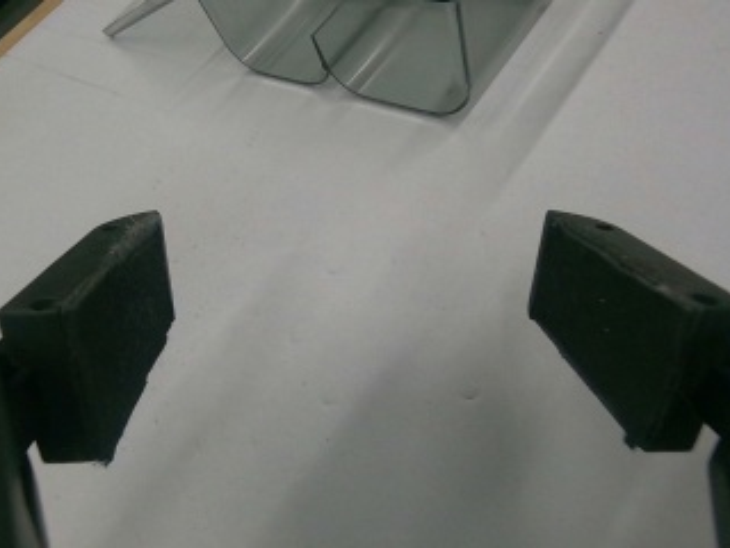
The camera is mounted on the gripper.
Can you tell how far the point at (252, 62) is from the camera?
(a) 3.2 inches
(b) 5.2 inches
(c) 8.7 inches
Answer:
c
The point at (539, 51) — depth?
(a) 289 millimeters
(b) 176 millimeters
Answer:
b
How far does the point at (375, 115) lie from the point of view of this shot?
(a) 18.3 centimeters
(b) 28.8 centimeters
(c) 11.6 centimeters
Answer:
a
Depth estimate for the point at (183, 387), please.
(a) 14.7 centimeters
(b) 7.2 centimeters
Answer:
a
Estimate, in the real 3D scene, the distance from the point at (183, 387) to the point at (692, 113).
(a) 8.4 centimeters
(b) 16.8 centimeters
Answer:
b
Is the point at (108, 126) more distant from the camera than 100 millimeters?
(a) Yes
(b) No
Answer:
a
